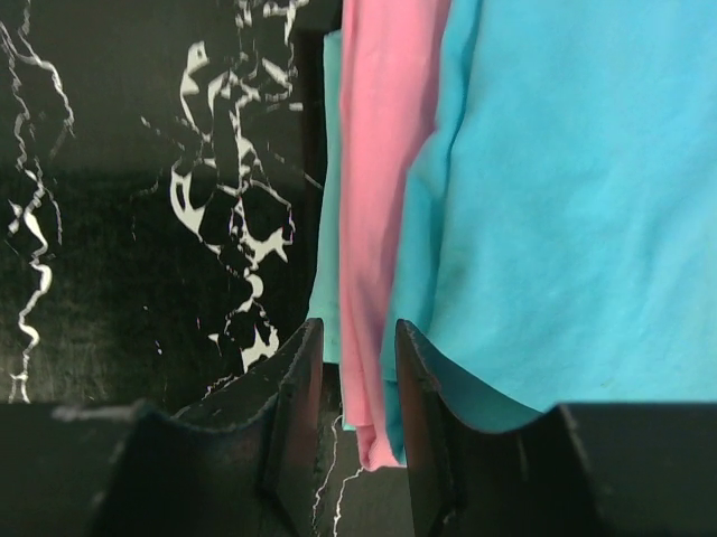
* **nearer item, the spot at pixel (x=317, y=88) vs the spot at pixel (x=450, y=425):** the spot at pixel (x=450, y=425)
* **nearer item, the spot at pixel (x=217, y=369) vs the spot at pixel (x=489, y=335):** the spot at pixel (x=489, y=335)
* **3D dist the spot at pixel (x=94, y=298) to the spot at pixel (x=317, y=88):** 131 millimetres
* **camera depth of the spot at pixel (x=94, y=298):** 172 millimetres
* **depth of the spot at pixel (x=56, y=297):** 167 millimetres
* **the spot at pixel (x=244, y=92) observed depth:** 189 millimetres
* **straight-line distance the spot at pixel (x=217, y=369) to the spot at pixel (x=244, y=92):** 121 millimetres
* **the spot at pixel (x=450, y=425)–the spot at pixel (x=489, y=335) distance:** 101 millimetres
